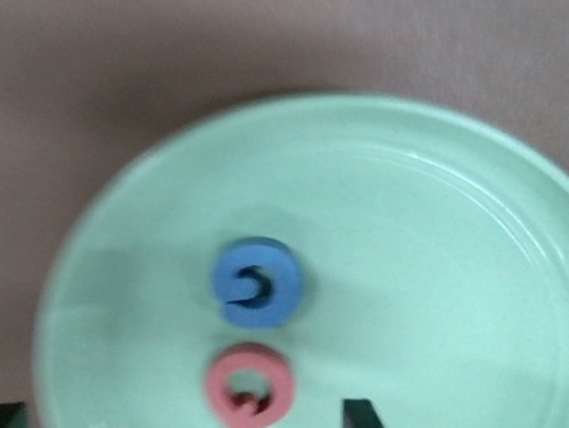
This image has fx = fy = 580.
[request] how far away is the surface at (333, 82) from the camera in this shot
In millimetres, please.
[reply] 190
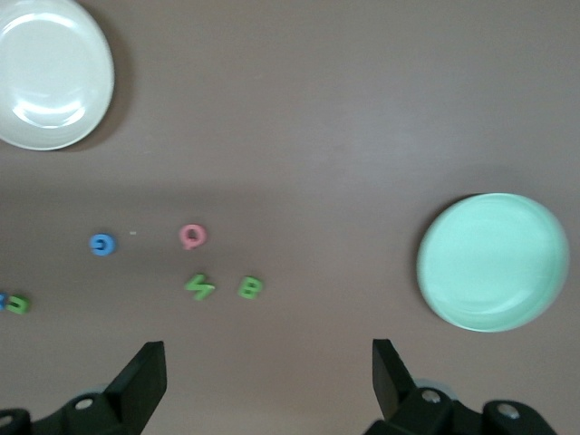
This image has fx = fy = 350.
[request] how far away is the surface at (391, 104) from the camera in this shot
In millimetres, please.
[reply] 471
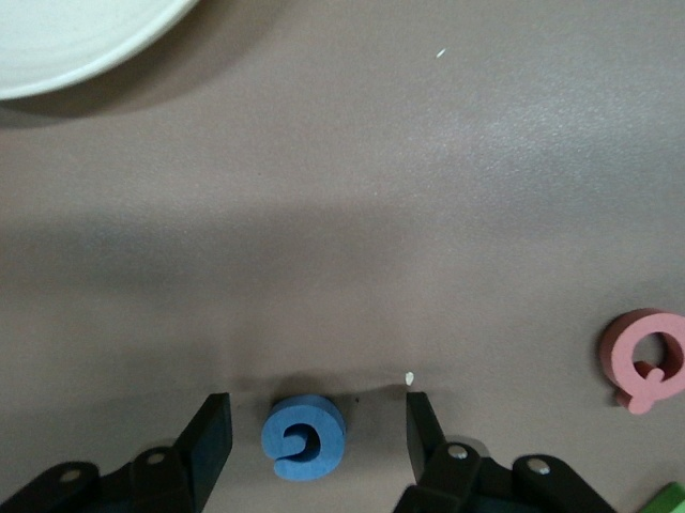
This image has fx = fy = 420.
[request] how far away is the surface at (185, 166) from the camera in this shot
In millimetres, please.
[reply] 147
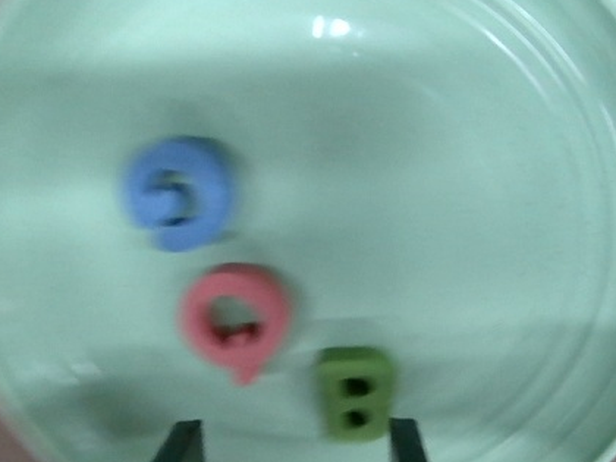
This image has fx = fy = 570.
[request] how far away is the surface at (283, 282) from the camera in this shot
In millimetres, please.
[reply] 170
